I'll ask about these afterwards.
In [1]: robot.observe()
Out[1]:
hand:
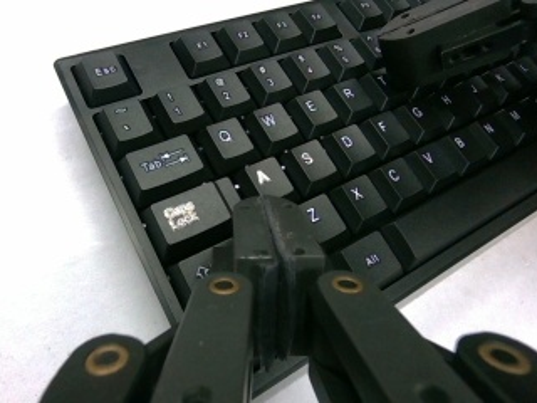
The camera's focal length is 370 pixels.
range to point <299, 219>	8.8 cm.
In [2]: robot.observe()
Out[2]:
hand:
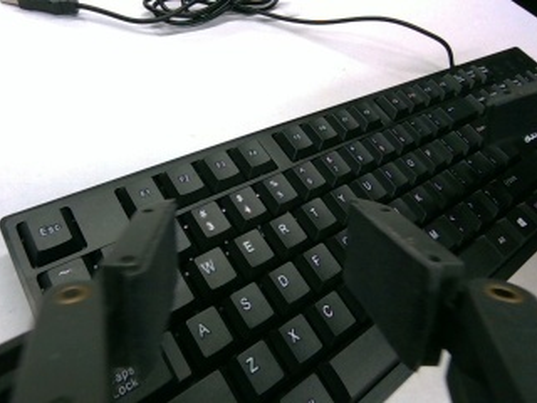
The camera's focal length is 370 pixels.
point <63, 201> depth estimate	13.5 cm.
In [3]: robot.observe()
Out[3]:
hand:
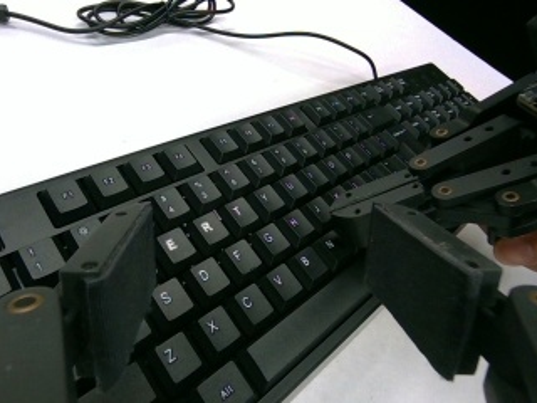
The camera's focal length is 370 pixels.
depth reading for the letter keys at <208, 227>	16.3 cm.
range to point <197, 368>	12.9 cm.
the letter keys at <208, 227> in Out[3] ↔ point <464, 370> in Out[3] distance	11.1 cm.
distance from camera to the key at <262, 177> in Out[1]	12.2 cm.
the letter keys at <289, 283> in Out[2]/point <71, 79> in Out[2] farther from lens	Point <71, 79> in Out[2].
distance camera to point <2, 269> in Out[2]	13.1 cm.
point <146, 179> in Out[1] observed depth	11.0 cm.
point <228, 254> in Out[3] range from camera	15.9 cm.
